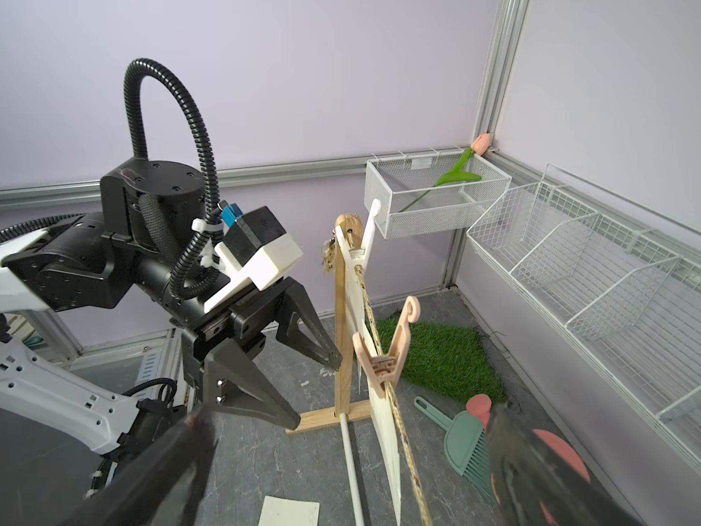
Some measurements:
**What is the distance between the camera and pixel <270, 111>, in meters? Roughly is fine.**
About 0.57 m.

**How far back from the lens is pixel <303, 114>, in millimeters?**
Roughly 588 mm.

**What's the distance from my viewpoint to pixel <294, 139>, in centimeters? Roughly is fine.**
61 cm.

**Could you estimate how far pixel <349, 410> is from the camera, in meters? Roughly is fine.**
It's 0.61 m away.

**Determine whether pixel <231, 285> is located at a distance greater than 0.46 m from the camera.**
No

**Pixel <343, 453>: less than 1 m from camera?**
Yes

